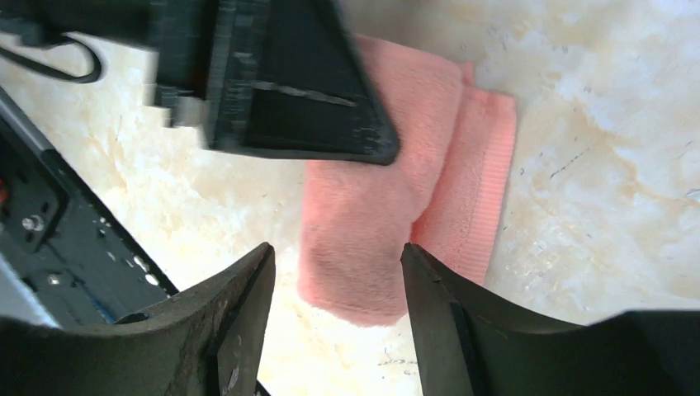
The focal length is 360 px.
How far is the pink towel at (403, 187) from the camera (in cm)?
17.9
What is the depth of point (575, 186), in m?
0.18
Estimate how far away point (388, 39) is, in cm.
19.5
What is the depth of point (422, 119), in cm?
16.6
